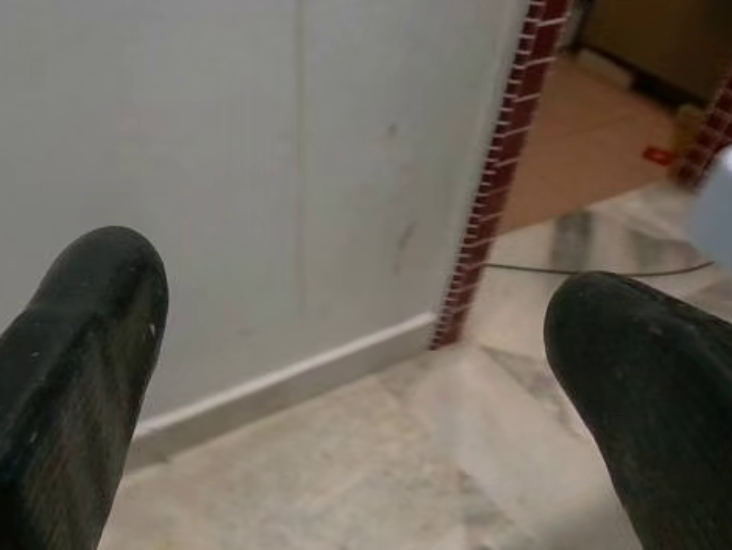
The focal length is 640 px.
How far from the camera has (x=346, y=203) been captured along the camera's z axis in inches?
33.10

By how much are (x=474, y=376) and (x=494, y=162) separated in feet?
1.347

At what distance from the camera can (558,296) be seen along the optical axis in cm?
11.0

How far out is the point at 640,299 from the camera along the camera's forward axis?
0.298 ft

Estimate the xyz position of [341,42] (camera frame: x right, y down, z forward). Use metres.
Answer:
(-0.027, -0.252, 0.680)

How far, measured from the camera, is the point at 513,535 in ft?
3.129

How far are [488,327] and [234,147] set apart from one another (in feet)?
2.324

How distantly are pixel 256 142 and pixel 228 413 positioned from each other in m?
0.458

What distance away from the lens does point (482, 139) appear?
35.61 inches

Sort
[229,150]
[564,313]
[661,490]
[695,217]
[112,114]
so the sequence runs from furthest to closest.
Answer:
[229,150]
[112,114]
[695,217]
[564,313]
[661,490]

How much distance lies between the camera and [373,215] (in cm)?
88.2

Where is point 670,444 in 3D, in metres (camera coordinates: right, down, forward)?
(0.036, 0.020, 0.078)

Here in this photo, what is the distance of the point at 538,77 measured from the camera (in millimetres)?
855

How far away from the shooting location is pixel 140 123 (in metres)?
0.607

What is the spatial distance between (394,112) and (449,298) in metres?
0.401

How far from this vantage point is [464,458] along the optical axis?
1029 millimetres

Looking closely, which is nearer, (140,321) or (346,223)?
(140,321)

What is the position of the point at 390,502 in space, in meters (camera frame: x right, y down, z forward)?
(0.034, 0.338, 0.960)

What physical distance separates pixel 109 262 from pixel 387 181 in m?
0.784

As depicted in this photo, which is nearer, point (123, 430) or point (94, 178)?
point (123, 430)

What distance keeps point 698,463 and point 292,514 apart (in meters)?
0.924

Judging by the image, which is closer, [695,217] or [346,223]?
[695,217]

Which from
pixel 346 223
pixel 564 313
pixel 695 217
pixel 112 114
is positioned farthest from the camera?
pixel 346 223
